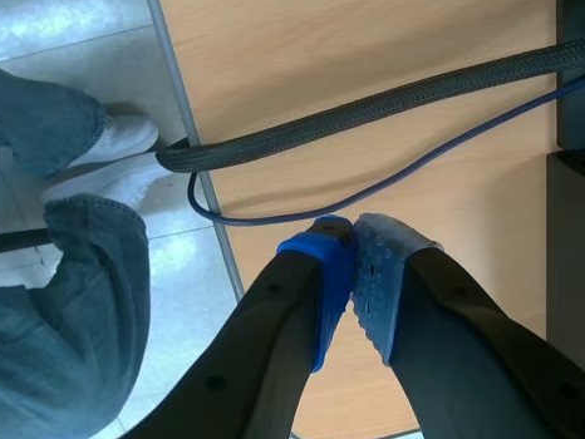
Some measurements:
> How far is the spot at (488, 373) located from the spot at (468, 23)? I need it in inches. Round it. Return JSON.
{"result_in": 11}
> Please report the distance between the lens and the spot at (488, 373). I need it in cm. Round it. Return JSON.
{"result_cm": 7}
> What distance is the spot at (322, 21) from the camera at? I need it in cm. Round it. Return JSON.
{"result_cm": 30}
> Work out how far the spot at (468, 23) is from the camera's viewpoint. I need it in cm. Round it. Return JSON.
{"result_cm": 30}
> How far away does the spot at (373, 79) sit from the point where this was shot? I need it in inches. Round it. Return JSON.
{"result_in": 12}
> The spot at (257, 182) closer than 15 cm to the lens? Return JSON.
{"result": false}
